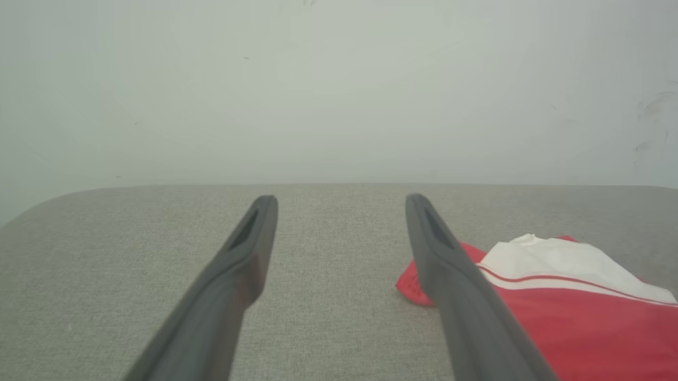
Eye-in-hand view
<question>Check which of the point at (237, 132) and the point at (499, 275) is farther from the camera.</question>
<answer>The point at (237, 132).</answer>
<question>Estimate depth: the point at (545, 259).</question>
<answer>274 mm.</answer>
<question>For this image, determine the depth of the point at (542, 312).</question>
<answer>221 mm.</answer>
